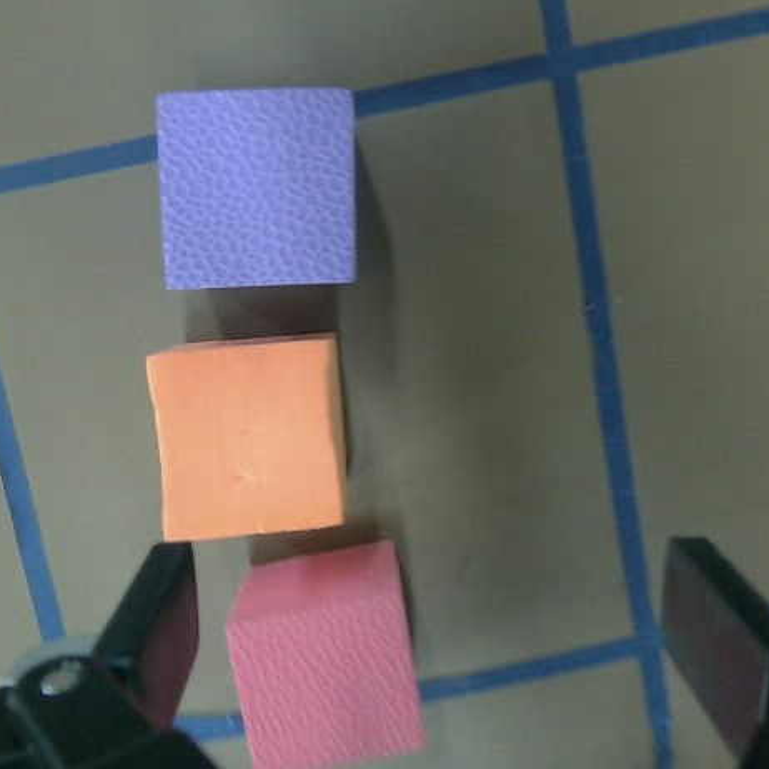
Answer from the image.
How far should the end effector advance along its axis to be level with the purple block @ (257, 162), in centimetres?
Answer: 9.7 centimetres
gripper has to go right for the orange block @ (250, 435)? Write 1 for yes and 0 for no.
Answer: 0
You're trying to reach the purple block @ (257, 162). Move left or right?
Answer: left
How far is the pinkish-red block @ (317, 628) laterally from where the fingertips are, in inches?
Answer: 1.3 inches left
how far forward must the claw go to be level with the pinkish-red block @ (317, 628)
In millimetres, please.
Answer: 88 millimetres
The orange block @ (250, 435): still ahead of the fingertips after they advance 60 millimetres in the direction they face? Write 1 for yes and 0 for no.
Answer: 1
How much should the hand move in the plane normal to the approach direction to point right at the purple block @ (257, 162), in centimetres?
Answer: 4.9 centimetres left, 8.3 centimetres up
